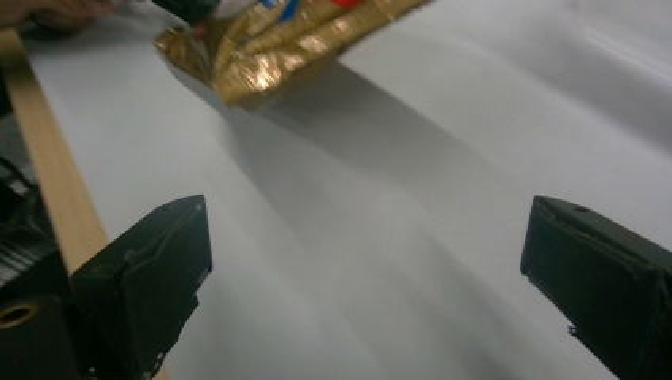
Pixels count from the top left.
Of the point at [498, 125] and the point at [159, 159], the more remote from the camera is the point at [159, 159].
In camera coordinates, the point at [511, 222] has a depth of 0.140m.
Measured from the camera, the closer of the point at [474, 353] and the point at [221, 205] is the point at [474, 353].
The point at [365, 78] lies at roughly 0.191m from the camera.
